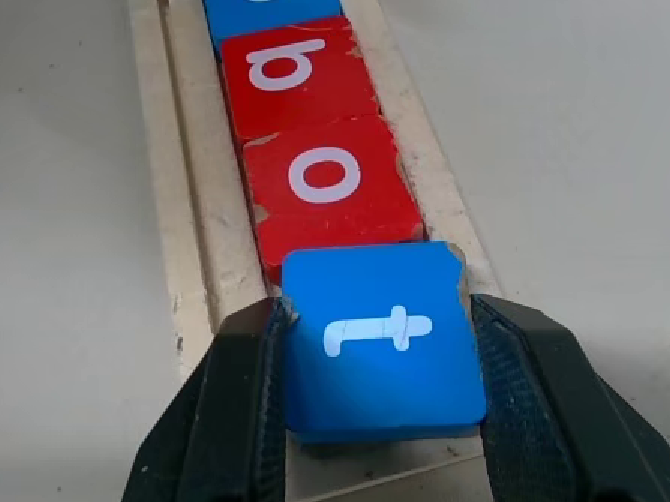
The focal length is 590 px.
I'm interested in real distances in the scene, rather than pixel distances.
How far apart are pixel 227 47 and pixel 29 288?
0.063 m

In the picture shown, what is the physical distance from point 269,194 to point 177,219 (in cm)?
2.1

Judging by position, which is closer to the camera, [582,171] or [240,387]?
[240,387]

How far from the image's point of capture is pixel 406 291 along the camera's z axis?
0.312 ft

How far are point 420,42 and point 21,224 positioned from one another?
0.095 m

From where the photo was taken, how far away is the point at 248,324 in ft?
0.279

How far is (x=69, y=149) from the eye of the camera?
12.6 centimetres

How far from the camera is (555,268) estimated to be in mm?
108

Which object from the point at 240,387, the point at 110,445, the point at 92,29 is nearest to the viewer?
the point at 240,387

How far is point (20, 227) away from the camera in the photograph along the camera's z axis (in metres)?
0.118

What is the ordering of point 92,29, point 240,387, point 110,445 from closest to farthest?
1. point 240,387
2. point 110,445
3. point 92,29

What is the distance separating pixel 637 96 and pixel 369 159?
0.061 meters

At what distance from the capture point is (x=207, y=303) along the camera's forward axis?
107 millimetres

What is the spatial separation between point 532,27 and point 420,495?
10.4cm

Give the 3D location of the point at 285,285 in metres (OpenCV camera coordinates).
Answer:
(-0.008, 0.006, 0.096)

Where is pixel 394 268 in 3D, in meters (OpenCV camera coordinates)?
(0.010, 0.003, 0.097)

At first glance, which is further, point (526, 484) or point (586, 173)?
point (586, 173)

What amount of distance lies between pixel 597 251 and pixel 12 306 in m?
0.109

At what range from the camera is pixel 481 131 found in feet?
0.402

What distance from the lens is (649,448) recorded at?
0.206 ft

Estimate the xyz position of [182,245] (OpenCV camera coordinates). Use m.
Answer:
(-0.029, -0.001, 0.113)

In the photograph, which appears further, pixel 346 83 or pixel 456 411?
pixel 346 83

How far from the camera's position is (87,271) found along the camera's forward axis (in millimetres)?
112
